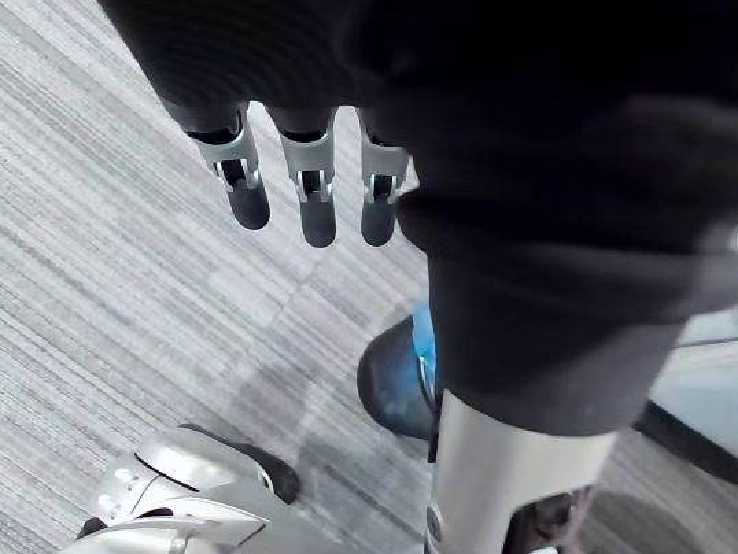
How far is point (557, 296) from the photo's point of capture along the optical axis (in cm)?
6.0

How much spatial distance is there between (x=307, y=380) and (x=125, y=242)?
0.963 feet

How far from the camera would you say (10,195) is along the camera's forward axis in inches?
20.88

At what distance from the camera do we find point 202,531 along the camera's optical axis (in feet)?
0.592

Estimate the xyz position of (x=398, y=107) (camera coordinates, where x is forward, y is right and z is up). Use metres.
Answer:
(0.064, 0.005, 0.026)

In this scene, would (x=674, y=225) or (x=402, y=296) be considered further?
(x=402, y=296)

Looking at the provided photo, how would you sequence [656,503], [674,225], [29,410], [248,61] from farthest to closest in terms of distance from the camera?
[656,503] > [29,410] > [248,61] > [674,225]

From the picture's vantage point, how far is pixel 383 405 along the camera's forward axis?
0.565 m

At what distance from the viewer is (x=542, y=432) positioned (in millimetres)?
73

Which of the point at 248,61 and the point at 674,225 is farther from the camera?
the point at 248,61

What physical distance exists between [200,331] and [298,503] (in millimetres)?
256

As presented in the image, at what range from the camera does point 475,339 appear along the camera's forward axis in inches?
2.81

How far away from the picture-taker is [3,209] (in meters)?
0.525

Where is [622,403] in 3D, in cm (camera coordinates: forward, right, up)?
(7.1, 4.5, -2.3)

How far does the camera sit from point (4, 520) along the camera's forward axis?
0.446 metres

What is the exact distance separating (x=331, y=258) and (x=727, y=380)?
0.563m

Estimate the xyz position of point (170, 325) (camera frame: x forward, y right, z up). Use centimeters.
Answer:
(54.3, -25.1, -6.3)

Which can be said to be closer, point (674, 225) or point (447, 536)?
point (674, 225)

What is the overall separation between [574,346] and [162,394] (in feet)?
1.821

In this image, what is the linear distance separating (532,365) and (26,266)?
0.621 m

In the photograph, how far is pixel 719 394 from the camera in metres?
0.538

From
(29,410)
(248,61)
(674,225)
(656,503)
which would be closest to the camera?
(674,225)

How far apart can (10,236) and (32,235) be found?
0.021 m
